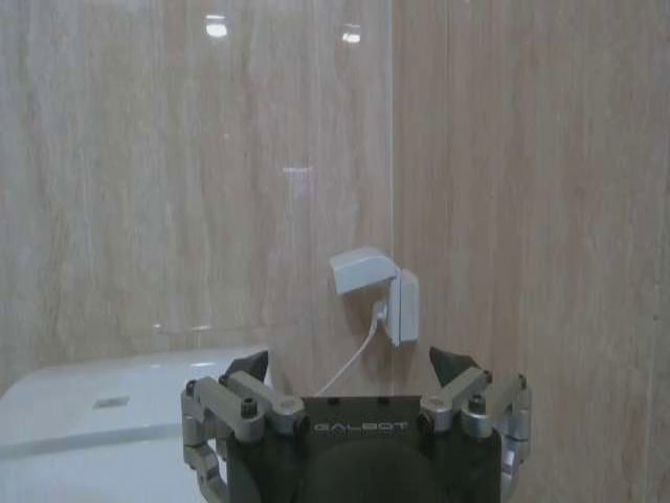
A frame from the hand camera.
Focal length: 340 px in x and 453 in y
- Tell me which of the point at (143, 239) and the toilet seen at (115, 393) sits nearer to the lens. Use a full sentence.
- Weighing the point at (143, 239) against the toilet seen at (115, 393) for camera distance, the nearer is the toilet seen at (115, 393).
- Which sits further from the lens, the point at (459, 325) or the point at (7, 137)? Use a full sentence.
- Checking the point at (7, 137) against the point at (459, 325), the farther from the camera turns out to be the point at (7, 137).
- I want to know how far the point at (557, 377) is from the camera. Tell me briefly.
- The depth of the point at (557, 377) is 32.2 cm.
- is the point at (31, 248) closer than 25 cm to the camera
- Nope
